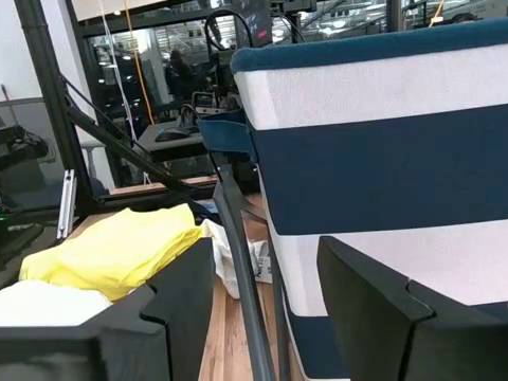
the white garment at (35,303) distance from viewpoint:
9 inches.
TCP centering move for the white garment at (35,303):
Left 6 inches and down 4 inches.
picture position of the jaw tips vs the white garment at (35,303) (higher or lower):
Higher.
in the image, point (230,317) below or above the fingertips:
Below.
